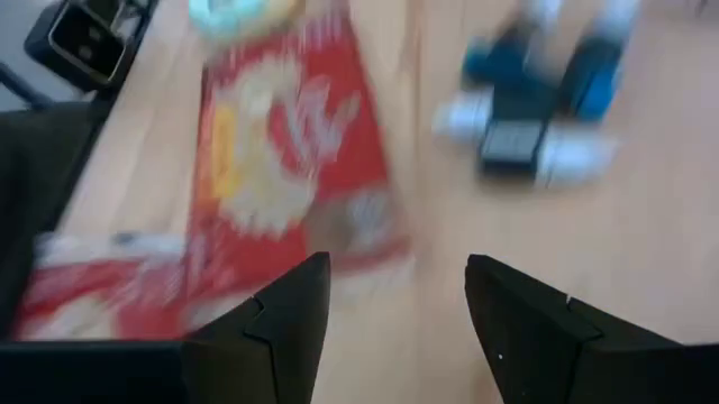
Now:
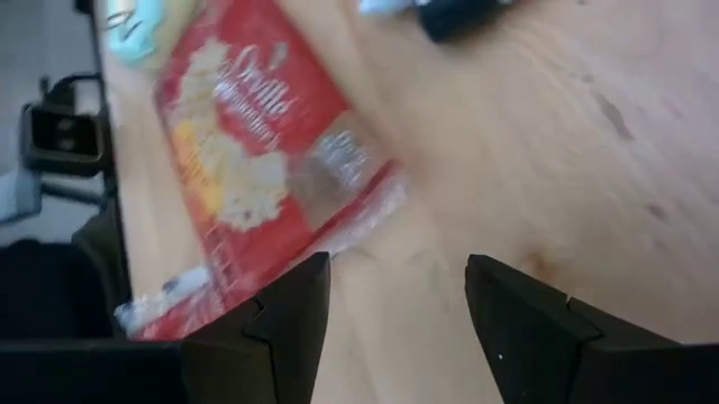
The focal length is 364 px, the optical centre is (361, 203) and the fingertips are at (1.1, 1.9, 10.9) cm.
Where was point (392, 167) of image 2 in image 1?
[407, 245]
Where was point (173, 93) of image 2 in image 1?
[230, 77]
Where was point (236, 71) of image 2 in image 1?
[303, 96]
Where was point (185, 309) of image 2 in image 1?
[133, 269]
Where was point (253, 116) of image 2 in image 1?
[302, 140]
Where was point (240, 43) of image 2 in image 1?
[318, 76]
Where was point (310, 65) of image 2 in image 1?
[371, 135]
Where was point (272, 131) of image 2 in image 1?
[314, 162]
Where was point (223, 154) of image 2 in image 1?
[255, 154]
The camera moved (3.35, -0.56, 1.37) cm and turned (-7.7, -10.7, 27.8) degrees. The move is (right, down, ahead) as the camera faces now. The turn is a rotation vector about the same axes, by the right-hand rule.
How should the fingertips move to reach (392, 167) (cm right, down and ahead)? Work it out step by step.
Match in image 1: (407, 245)
Lens distortion: small
Without the rotation = (407, 245) rotated by (7.7, 10.7, -27.8) degrees = (479, 154)
Parallax in x = 479 − 392 = 87 px
Pixels from centre = 479 − 361 = 118 px
Depth = (focal length × move right − pixels from centre × move ahead) ÷ parallax = (364 × 3.35 − 118 × 1.37) ÷ 87 = (1219.4 − 161.66) ÷ 87 = 1057.74 ÷ 87 = 12.2 cm
Right of the camera = (x − centre x) × depth ÷ focal length = (392 − 361) × 12.2 ÷ 364 = 1.0 cm
Down from the camera = (y − centre y) × depth ÷ focal length = (167 − 203) × 12.2 ÷ 364 = -1.2 cm
Offset = (right, down, depth) − fingertips = (1.0, -1.2, 12.2) − (1.1, 1.9, 10.9) = (-0.1, -3.1, 1.3) cm
If I closed now, would that point be between the fingertips? no
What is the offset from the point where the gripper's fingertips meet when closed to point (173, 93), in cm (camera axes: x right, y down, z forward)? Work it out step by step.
Match in image 1: (230, 77)
Lens distortion: small
Without the rotation = (230, 77) rotated by (7.7, 10.7, -27.8) degrees = (243, 91)
Parallax in x = 243 − 173 = 70 px
Pixels from centre = 243 − 361 = -118 px
Depth = (focal length × move right − pixels from centre × move ahead) ÷ parallax = (364 × 3.35 − (-118) × 1.37) ÷ 70 = (1219.4 − (-161.66)) ÷ 70 = 1381.06 ÷ 70 = 19.7 cm
Right of the camera = (x − centre x) × depth ÷ focal length = (173 − 361) × 19.7 ÷ 364 = -10.2 cm
Down from the camera = (y − centre y) × depth ÷ focal length = (93 − 203) × 19.7 ÷ 364 = -6.0 cm
Offset = (right, down, depth) − fingertips = (-10.2, -6.0, 19.7) − (1.1, 1.9, 10.9) = (-11.3, -7.9, 8.8) cm
If I closed now, would that point be between the fingertips? no
